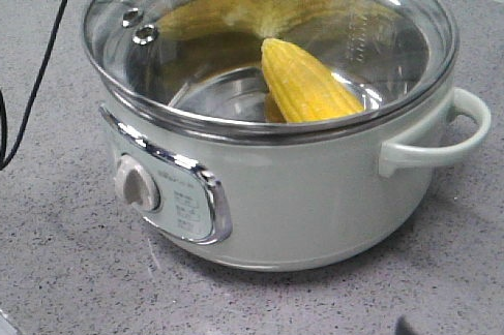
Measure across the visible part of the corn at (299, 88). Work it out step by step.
Actual size ≈ 4.9 cm
Edge pixels: (279, 109), (323, 65)
Size in pixels = √((323 - 279)² + (109 - 65)²) = 62 px
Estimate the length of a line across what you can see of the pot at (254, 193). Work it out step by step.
Actual size ≈ 22.7 cm
Edge pixels: (108, 135), (485, 135)
Size in pixels = 485 - 108 = 377 px
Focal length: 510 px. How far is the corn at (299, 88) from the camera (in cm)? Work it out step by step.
Depth = focal length · actual size / size in pixels = 510 · 4.9 / 62 = 40.3 cm
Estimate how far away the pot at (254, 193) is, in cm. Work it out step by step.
Depth = focal length · actual size / size in pixels = 510 · 22.7 / 377 = 30.7 cm
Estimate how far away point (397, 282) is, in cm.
36.9
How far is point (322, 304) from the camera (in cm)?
36.1
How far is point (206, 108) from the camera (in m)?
0.44
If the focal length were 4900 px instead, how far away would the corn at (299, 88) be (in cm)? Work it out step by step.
Depth = focal length · actual size / size in pixels = 4900 · 4.9 / 62 = 387.3 cm
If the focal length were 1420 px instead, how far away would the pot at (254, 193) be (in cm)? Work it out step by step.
Depth = focal length · actual size / size in pixels = 1420 · 22.7 / 377 = 85.5 cm
